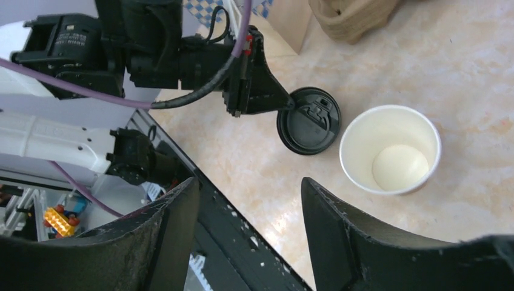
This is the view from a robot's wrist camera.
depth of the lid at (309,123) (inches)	14.5
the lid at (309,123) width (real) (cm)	7.3
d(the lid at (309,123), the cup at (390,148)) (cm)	10.8
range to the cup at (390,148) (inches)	13.1
